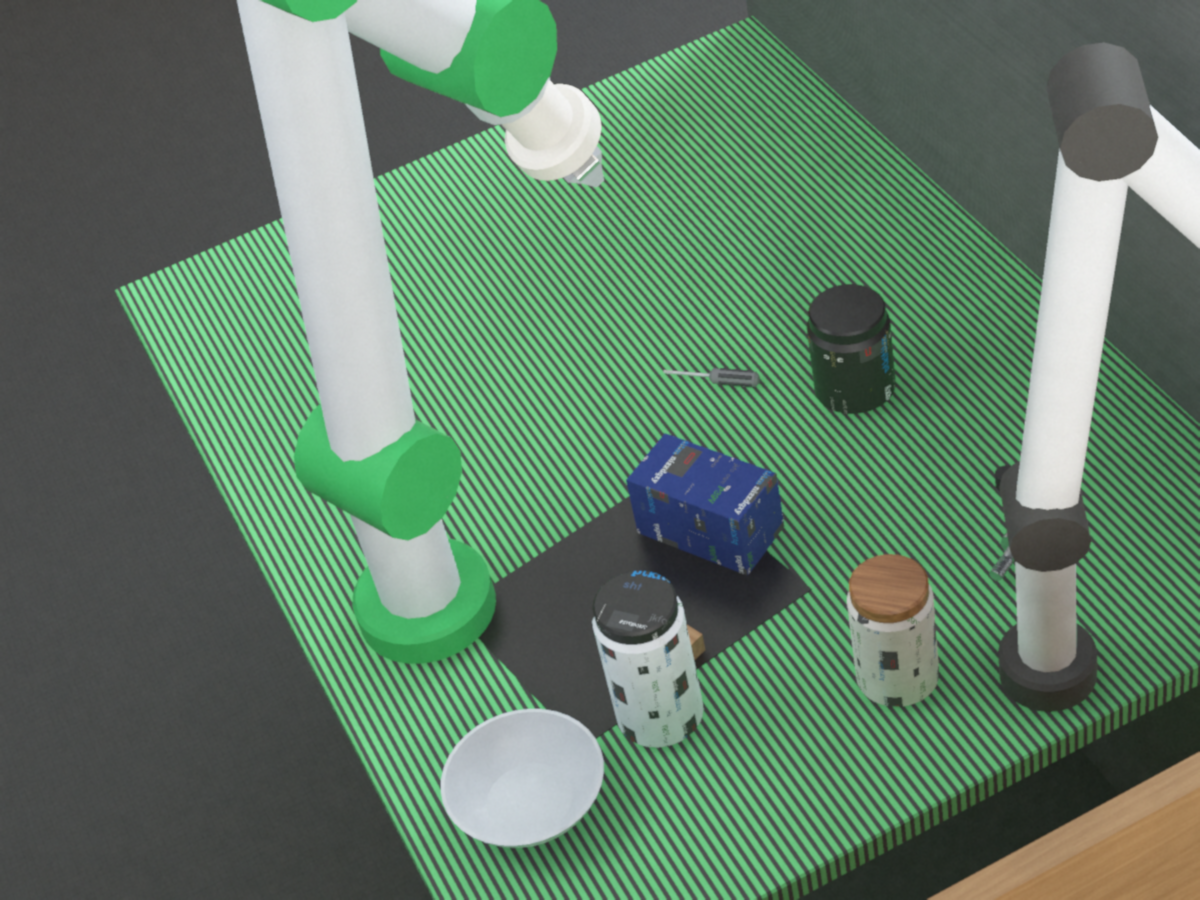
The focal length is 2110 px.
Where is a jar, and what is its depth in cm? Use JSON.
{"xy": [647, 658], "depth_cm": 166.6}
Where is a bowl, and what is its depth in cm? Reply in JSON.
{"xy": [522, 778], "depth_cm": 175.2}
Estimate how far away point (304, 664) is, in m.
2.828
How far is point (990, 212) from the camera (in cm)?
212.0
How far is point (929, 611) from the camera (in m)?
1.679
